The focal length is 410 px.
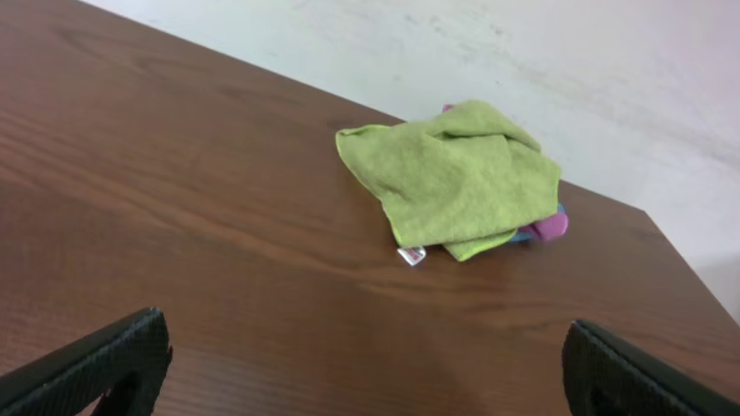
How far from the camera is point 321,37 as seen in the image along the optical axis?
1.927 feet

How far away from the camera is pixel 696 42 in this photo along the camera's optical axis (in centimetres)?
57.0

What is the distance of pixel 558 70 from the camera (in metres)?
0.601

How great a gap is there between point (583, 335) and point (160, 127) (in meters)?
0.413

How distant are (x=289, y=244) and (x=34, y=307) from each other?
0.171m

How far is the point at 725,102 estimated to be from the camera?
61.4 cm

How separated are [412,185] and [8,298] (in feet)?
1.018

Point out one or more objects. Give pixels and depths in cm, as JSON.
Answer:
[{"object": "cloth", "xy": [450, 182], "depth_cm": 38.8}, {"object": "small white tag", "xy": [408, 254], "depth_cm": 39.2}, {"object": "pale wall", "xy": [596, 48], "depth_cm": 58.1}]

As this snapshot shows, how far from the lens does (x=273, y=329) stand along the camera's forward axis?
280mm

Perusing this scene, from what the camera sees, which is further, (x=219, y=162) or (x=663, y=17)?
(x=663, y=17)

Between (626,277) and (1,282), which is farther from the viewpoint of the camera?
(626,277)

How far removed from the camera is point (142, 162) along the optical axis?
35.3 cm

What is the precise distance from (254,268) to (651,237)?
60.6 centimetres

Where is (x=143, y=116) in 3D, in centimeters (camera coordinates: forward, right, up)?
(40.2, -22.6, 9.2)

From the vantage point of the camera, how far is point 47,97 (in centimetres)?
37.0

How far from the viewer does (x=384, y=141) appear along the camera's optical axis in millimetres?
422

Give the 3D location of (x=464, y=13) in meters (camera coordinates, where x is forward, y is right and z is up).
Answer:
(0.563, 0.131, 0.270)
